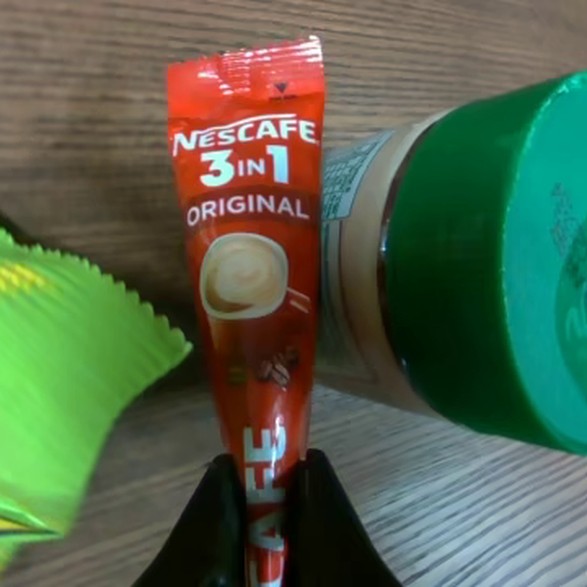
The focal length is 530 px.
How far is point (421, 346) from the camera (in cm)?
8.8
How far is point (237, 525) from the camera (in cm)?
7.8
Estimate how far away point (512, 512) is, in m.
0.21
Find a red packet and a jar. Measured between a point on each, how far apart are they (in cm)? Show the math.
Red packet: at (245, 95), depth ≈ 8.8 cm
Jar: at (512, 294), depth ≈ 7.7 cm
Difference across the image ≈ 5.2 cm
Depth difference = 8.8 − 7.7 = 1.1 cm
Total distance = √(difference across the image² + depth difference²) = √(5.2² + 1.1²) = 5.3 cm
